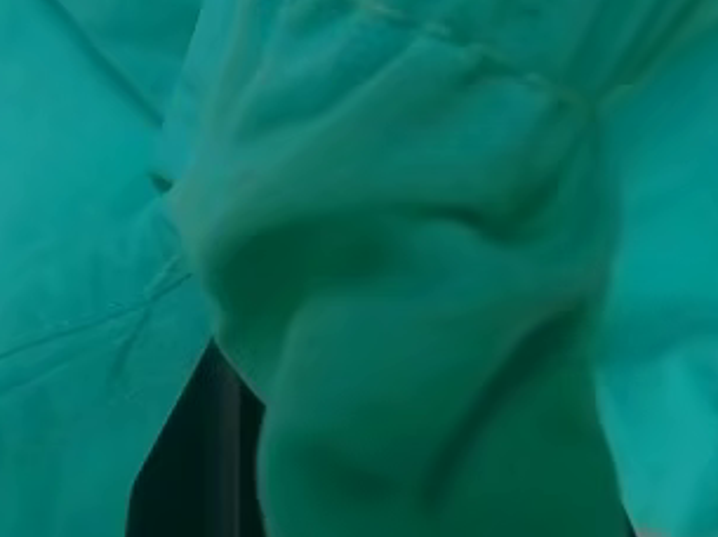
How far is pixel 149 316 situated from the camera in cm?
11.5

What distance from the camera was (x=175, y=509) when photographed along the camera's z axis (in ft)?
0.22

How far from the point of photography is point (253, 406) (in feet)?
0.23

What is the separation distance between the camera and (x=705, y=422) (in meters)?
0.13

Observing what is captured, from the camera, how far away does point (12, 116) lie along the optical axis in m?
0.13

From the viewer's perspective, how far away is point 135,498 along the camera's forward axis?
2.70 inches

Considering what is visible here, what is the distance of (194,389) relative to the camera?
6.9 centimetres

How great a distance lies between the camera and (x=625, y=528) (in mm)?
72
